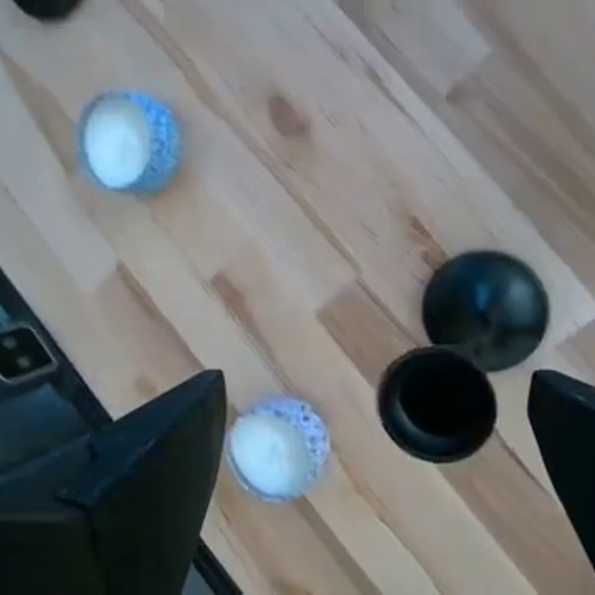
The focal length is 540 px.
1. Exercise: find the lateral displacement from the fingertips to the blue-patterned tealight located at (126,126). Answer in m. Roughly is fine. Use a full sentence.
I need to move sideways to line up with the blue-patterned tealight located at (126,126), and the move is 0.14m to the left.
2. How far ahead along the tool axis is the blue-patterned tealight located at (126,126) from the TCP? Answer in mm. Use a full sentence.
Ignoring sideways offset, the blue-patterned tealight located at (126,126) is ahead of the fingertips along the gripper's axis by 248mm.
